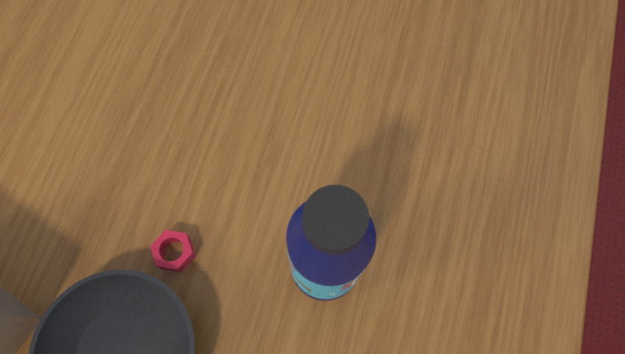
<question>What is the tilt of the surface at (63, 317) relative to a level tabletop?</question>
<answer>~57°</answer>
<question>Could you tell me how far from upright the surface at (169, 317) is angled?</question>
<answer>~47°</answer>
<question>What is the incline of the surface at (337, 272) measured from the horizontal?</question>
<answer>~69°</answer>
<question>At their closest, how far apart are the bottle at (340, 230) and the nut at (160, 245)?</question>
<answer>~0.068m</answer>
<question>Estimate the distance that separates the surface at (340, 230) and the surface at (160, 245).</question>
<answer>~0.173m</answer>
